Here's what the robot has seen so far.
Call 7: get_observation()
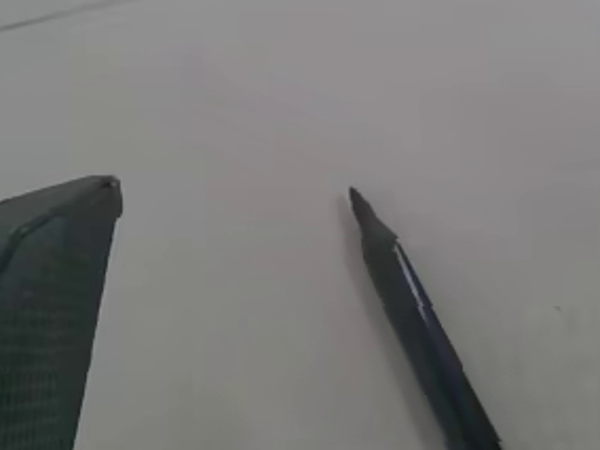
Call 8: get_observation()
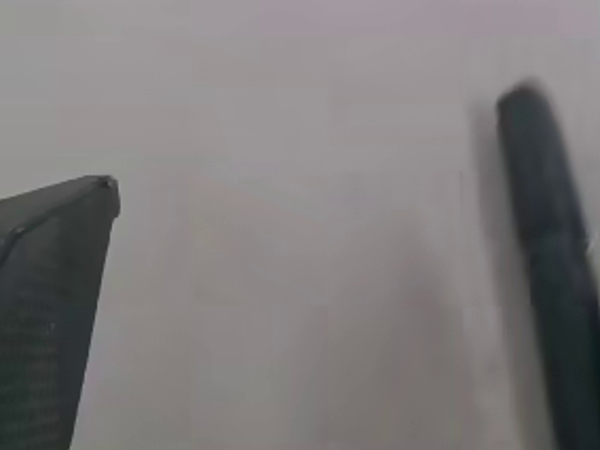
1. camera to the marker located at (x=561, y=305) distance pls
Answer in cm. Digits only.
13.0
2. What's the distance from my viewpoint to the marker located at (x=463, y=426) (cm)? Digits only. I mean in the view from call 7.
17.7
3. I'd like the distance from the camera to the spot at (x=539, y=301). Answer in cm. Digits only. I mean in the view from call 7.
20.0
